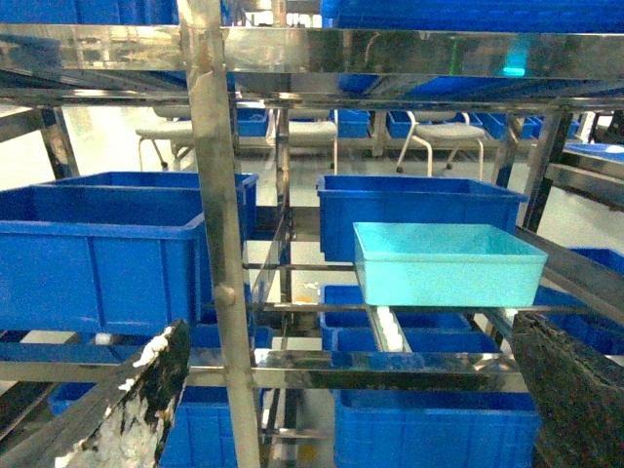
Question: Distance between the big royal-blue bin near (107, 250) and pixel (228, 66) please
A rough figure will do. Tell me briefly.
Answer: Around 13 inches.

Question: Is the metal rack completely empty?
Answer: No, the rack has several bins on it.

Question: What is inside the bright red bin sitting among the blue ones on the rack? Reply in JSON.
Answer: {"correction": "There is no bright red bin; the bin that stands out from the blue ones is light turquoise."}

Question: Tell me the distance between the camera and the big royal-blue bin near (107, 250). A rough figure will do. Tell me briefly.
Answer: About 21 inches from the camera.

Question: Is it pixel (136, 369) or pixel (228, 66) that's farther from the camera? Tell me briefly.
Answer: Pixel (228, 66), it's more distant.

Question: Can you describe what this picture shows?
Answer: A metal rack holds several blue bins and one light turquoise bin, with dark gripper fingers at the lower left and lower right edges.

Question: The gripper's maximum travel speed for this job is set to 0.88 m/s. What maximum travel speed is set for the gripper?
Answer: 0.88 m/s

